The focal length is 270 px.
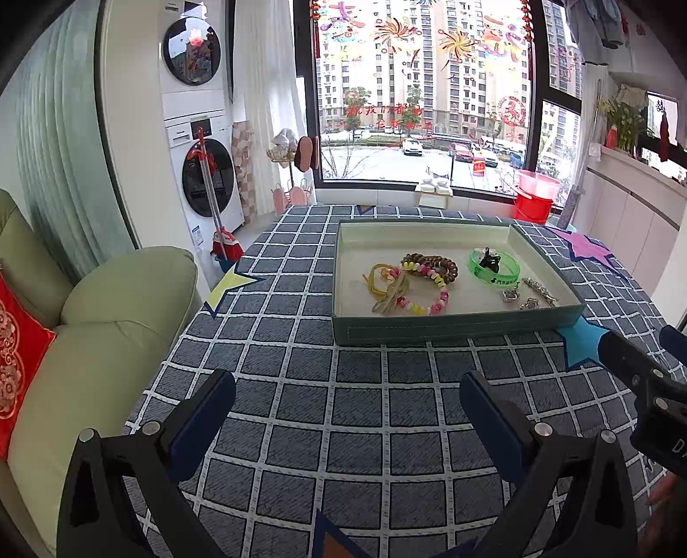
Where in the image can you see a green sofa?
[96, 327]

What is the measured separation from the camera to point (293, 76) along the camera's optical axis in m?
1.521

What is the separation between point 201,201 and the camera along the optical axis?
1.355 meters

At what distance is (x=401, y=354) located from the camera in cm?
22.7

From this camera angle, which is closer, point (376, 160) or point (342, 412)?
point (342, 412)

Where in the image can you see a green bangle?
(495, 269)

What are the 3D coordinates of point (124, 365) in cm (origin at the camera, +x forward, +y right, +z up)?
(31.8, -36.6, -13.6)

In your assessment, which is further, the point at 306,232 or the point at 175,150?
the point at 175,150

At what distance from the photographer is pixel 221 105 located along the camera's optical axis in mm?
1340

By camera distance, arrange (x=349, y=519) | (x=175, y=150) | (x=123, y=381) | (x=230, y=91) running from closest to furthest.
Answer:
1. (x=349, y=519)
2. (x=123, y=381)
3. (x=175, y=150)
4. (x=230, y=91)

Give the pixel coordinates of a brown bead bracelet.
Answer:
(435, 262)

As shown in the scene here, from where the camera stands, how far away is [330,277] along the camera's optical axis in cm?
33.2

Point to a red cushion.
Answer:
(16, 345)

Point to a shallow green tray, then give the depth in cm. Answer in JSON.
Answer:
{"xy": [456, 329], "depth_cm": 22.6}

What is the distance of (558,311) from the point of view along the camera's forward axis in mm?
214

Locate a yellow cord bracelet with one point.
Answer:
(382, 280)

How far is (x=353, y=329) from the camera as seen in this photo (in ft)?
0.742

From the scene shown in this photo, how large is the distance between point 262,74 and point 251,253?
1862 millimetres

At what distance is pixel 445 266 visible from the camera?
31.1 centimetres

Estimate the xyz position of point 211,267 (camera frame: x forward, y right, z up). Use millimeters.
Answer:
(1256, -675, 66)

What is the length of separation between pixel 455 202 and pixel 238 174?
1642mm

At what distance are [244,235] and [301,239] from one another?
1.495 metres

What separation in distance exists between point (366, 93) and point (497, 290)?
6.451 ft
